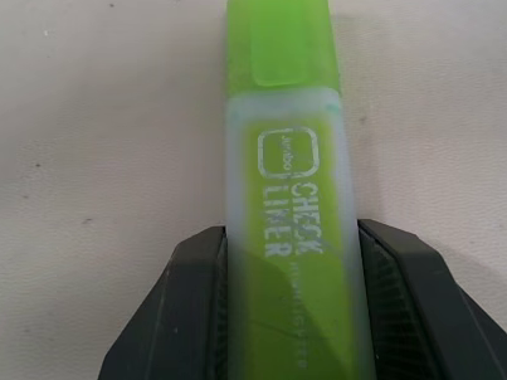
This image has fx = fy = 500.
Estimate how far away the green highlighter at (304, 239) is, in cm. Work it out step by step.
Real span ~ 2.2 cm
Endpoints: (230, 239), (356, 239)
Apparent span = 356 - 230 = 126 px
Distance = focal length * real span / apparent span = 500 * 2.2 / 126 = 8.7 cm
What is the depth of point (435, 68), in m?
0.12
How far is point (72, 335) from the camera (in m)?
0.10
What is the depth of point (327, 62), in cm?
10.5
